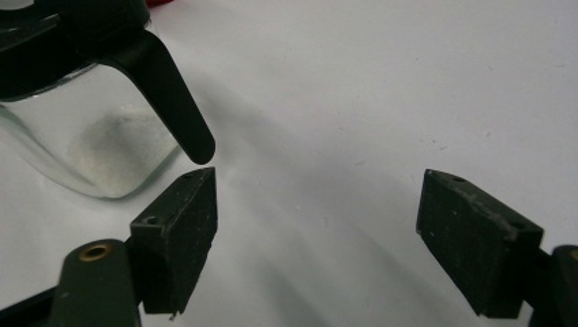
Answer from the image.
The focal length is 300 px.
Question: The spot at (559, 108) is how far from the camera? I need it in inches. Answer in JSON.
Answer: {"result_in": 6.3}

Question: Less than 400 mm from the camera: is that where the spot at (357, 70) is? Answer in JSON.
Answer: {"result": true}

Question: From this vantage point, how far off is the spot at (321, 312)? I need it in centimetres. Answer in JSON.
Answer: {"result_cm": 11.1}

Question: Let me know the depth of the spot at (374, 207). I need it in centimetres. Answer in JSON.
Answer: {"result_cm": 13.6}

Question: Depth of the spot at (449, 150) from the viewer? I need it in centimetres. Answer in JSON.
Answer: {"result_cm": 15.1}

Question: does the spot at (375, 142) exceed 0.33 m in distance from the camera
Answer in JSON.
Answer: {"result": false}

